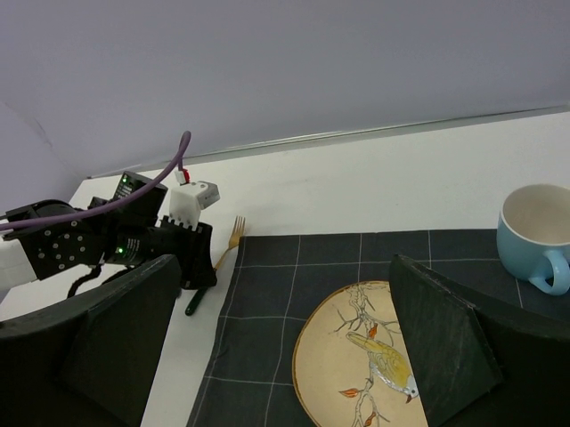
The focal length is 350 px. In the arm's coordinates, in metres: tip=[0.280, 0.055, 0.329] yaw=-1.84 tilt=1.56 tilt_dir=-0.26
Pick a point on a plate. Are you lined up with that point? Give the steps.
Plate: at (353, 375)
Spot straight below the gripper: (382, 410)
Offset right in the picture ≈ -0.028 m
Offset up in the picture ≈ 0.039 m
Picture right, in the arm's axes = (cos(yaw), sin(yaw)) = (cos(-1.84), sin(-1.84)) = (-0.266, -0.964)
Picture up, in the arm's axes = (-sin(yaw), cos(yaw)) = (0.964, -0.266)
Move = offset right × picture right + offset up × picture up = -0.028 × (-0.266, -0.964) + 0.039 × (0.964, -0.266) = (0.045, 0.017) m
Goal = tip + move = (0.280, 0.055) + (0.045, 0.017) = (0.325, 0.072) m
Length of the move = √(0.045² + 0.017²) = 0.048 m
Lined up (within 0.02 m)? 0.048 ≥ 0.02, so no
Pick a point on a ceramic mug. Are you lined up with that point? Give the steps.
Ceramic mug: at (523, 213)
Spot straight below the gripper: (382, 410)
Offset right in the picture ≈ 0.198 m
Offset up in the picture ≈ 0.178 m
Picture right, in the arm's axes = (cos(yaw), sin(yaw)) = (cos(-1.84), sin(-1.84)) = (-0.266, -0.964)
Picture up, in the arm's axes = (-sin(yaw), cos(yaw)) = (0.964, -0.266)
Move = offset right × picture right + offset up × picture up = 0.198 × (-0.266, -0.964) + 0.178 × (0.964, -0.266) = (0.119, -0.238) m
Goal = tip + move = (0.280, 0.055) + (0.119, -0.238) = (0.399, -0.183) m
Length of the move = √(0.119² + (-0.238)²) = 0.266 m
Lined up (within 0.02 m)? 0.266 ≥ 0.02, so no
